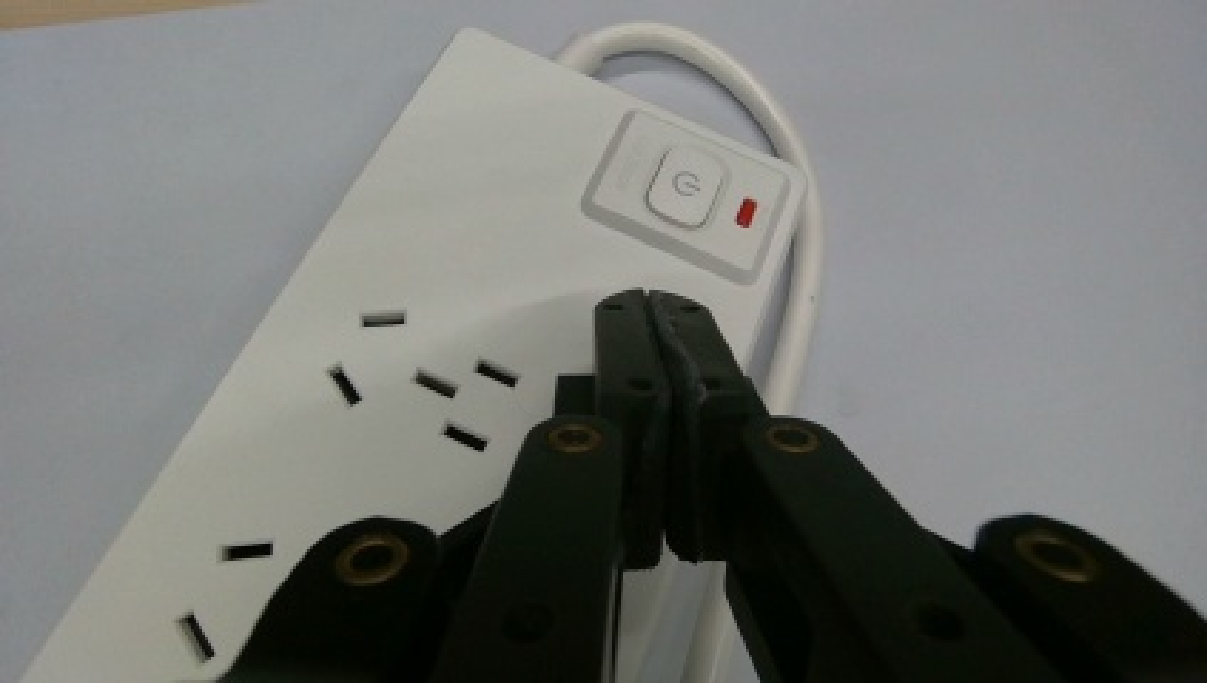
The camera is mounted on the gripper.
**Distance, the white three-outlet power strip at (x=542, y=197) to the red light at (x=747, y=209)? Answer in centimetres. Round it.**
The distance is about 4 cm.

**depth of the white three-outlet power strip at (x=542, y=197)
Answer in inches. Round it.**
Depth: 5 in.

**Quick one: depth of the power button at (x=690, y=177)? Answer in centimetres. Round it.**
13 cm, roughly.

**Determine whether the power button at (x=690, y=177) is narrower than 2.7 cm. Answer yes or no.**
Yes

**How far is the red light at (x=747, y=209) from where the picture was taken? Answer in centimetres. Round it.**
That's 13 cm.

